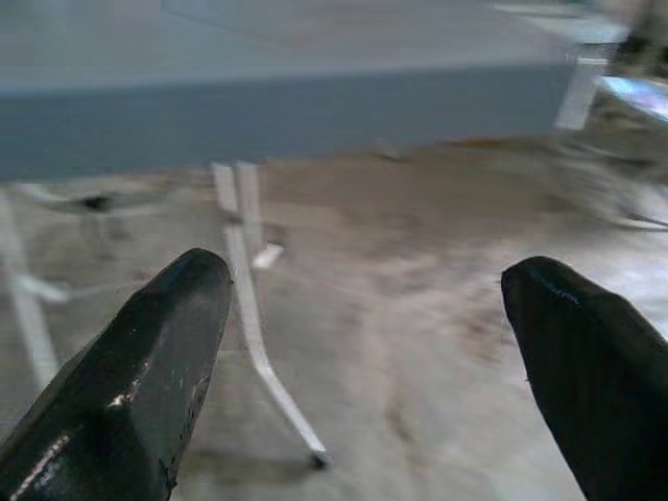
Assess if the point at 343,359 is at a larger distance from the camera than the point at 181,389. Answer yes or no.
Yes.
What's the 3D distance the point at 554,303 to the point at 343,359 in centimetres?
82.7
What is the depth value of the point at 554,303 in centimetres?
7.9
